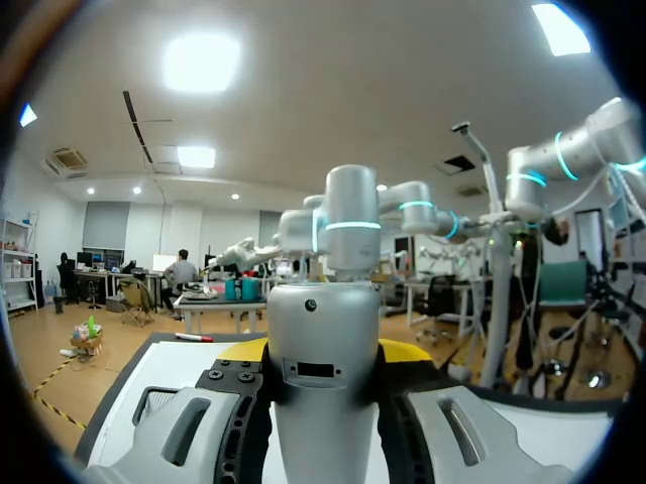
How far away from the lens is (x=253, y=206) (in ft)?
16.058

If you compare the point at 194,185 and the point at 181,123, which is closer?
the point at 181,123

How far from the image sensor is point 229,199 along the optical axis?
14.264 ft

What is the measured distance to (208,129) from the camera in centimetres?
206.1

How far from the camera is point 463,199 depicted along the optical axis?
4122mm

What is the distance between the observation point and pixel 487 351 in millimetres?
766

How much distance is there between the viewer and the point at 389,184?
150.84 inches

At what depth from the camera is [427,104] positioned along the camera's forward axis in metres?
1.661

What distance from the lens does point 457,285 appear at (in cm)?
244.1

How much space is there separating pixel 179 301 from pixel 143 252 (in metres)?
3.934

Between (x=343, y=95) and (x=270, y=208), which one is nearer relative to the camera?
(x=343, y=95)

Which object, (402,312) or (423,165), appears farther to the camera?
(402,312)

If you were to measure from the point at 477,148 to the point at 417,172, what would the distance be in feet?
9.148

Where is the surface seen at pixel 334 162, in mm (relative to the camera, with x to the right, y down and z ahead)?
(97, -1352, 3140)

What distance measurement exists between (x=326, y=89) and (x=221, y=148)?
178.0cm

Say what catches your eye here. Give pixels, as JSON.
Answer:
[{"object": "probe", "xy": [325, 353]}]

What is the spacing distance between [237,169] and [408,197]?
337.7 cm

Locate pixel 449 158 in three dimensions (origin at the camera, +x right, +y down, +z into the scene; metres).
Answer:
(1.837, -1.378, 2.656)
